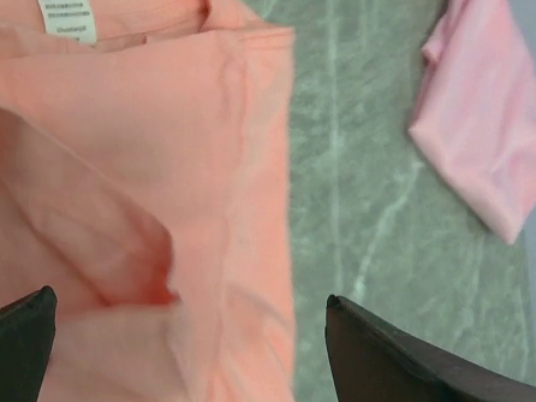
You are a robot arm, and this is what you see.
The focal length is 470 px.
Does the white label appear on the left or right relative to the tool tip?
Left
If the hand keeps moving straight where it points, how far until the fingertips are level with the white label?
151 mm
